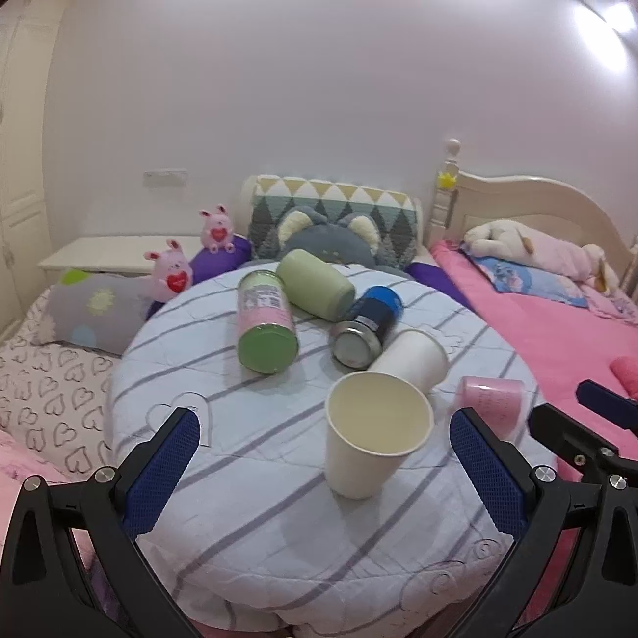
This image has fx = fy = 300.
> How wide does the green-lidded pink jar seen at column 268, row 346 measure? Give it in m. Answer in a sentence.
The true width of the green-lidded pink jar seen at column 268, row 346 is 0.059 m.
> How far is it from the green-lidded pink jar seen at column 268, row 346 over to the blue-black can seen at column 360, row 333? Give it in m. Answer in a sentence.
The green-lidded pink jar seen at column 268, row 346 and the blue-black can seen at column 360, row 333 sit about 0.099 m from each other.
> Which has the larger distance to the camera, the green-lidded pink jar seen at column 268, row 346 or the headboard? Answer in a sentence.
Between the green-lidded pink jar seen at column 268, row 346 and the headboard, the object deeper in the scene is the headboard.
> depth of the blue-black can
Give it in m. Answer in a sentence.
The blue-black can is at a depth of 0.324 m.
